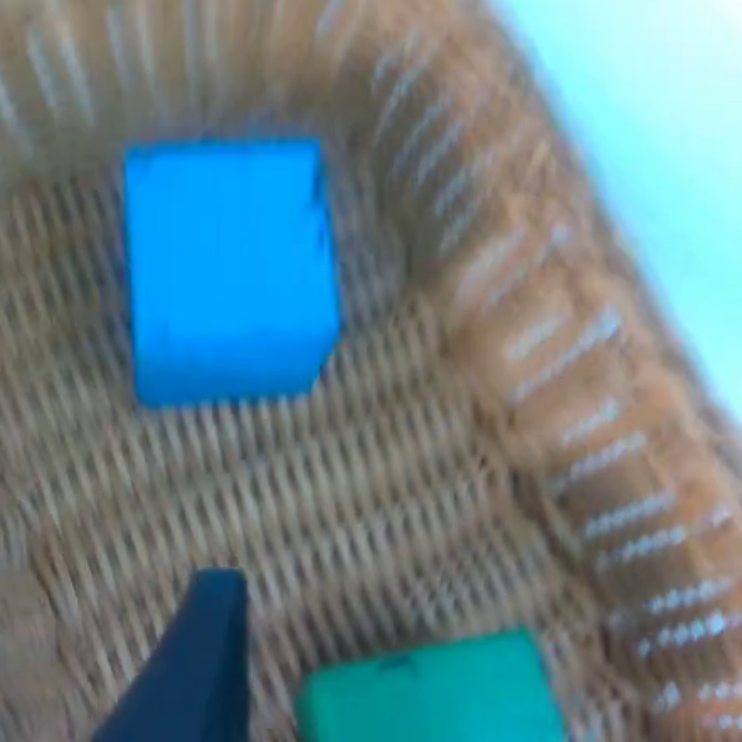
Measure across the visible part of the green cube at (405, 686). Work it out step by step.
Real size ~ 5.3 cm
Endpoints: (305, 686), (549, 686)
Size in pixels = 549 - 305 = 244 px
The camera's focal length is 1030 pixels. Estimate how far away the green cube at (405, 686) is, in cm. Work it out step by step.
Distance from the camera = focal length * real size / size in pixels = 1030 * 5.3 / 244 = 22.4 cm
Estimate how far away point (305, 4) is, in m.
0.30
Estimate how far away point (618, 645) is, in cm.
28.1
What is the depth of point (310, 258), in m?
0.25
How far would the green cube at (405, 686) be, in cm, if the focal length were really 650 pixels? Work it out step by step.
Distance from the camera = focal length * real size / size in pixels = 650 * 5.3 / 244 = 14.1 cm
